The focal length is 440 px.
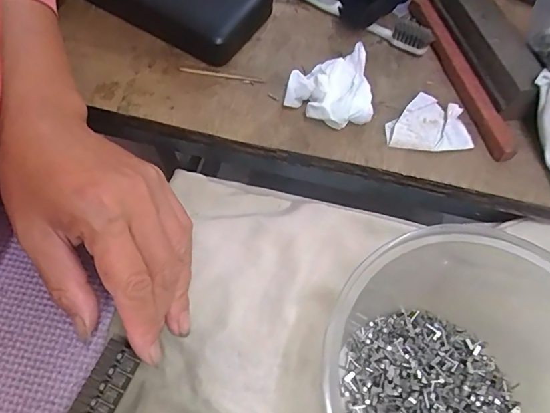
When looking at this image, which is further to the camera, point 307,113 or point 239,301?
point 307,113

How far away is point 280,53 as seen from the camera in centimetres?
31.8

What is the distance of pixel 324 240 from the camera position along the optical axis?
0.27m

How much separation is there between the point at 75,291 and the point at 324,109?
0.17 m

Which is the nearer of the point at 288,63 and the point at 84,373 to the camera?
the point at 84,373

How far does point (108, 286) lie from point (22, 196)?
0.198 ft

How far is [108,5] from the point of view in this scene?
1.035 feet

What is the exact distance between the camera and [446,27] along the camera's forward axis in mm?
320

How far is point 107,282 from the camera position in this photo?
0.650 ft

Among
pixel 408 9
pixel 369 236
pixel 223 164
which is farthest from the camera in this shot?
pixel 408 9

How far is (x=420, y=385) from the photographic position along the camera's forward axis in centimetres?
23.7

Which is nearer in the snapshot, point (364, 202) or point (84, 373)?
point (84, 373)

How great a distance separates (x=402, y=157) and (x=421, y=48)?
0.09m

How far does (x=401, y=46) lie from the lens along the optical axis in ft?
1.05

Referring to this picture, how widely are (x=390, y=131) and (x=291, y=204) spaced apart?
8.0cm

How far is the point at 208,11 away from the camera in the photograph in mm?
296

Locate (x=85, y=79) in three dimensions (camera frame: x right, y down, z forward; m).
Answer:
(-0.128, -0.085, 0.291)

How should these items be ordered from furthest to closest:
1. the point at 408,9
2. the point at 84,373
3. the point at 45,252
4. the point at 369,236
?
the point at 408,9, the point at 369,236, the point at 84,373, the point at 45,252

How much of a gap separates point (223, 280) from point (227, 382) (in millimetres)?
57

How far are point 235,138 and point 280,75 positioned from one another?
0.199ft

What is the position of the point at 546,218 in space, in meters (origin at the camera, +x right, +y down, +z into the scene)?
(0.169, 0.007, 0.279)

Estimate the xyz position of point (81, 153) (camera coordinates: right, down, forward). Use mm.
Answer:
(-95, -26, 213)

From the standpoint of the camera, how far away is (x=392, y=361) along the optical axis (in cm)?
24.6
